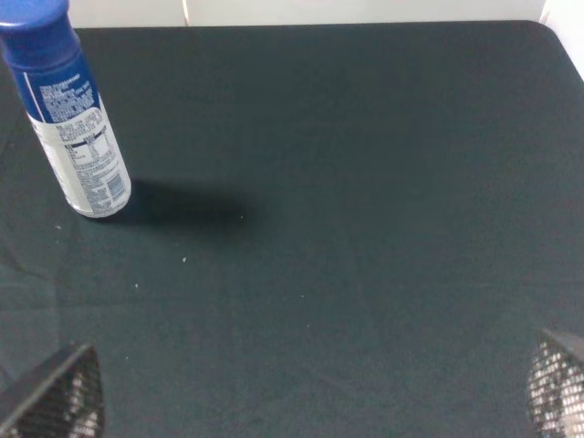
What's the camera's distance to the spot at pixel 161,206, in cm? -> 46.8 cm
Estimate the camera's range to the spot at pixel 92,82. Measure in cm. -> 38.3 cm
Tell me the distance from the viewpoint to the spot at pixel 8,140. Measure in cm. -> 51.1 cm
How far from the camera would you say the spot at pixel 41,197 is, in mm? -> 470 mm
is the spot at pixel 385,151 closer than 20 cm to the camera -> Nope
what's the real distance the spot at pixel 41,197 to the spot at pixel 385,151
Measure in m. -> 0.303 m
